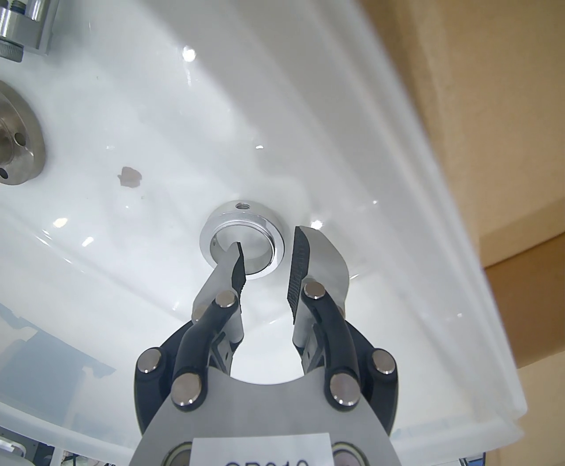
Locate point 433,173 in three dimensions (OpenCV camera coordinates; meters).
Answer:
(0.087, -0.034, 0.113)

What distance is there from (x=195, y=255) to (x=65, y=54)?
4.80 inches

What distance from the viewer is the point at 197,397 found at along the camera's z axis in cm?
5.6

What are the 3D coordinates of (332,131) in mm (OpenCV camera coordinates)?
(27, -50, 102)

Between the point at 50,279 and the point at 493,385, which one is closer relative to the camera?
the point at 50,279

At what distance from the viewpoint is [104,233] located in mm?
137

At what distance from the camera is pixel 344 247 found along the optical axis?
0.142 metres

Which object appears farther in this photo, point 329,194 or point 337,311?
point 329,194

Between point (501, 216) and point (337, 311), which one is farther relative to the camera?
point (501, 216)

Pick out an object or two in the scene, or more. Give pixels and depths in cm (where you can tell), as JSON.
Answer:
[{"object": "cardboard box", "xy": [485, 88], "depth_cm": 8.6}, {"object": "clear bin", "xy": [435, 207]}]

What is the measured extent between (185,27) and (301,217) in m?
0.104

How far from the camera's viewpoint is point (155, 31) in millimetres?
78

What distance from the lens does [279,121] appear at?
0.322 ft

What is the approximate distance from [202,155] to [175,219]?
4.6cm

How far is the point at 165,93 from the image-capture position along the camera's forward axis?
91 millimetres

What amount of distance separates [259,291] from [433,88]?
0.160 metres

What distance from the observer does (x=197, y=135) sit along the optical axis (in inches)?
3.98

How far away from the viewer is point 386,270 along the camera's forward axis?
0.151 m
